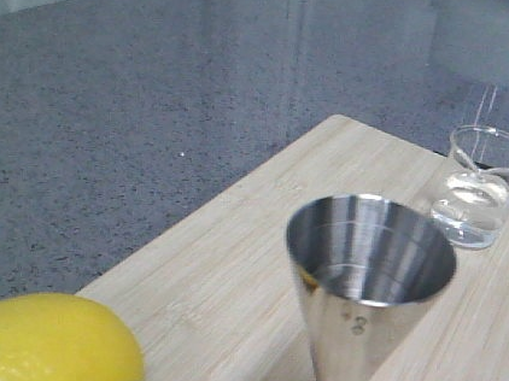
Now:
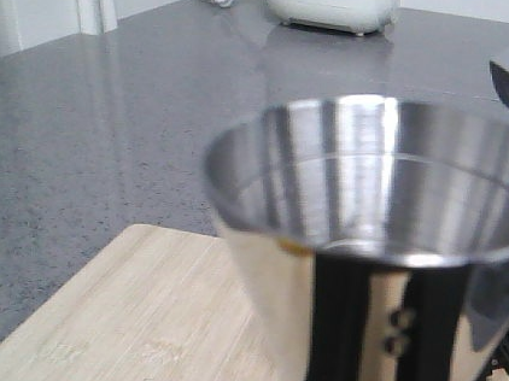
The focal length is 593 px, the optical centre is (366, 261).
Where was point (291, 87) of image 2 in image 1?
[465, 28]
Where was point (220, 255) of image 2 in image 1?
[396, 148]
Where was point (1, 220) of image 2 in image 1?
[241, 93]
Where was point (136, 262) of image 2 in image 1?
[338, 140]
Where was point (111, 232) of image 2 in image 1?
[315, 118]
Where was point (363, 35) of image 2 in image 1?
out of view
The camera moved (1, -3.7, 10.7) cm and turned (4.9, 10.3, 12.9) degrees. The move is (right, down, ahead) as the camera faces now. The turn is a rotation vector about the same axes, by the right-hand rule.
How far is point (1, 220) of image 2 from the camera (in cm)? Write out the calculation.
In image 1: (241, 93)
Lens distortion: too large to triangulate
Depth ≈ 38.0 cm
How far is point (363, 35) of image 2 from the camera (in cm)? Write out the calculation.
In image 1: out of view, so can't triangulate
Depth ≈ 96.7 cm
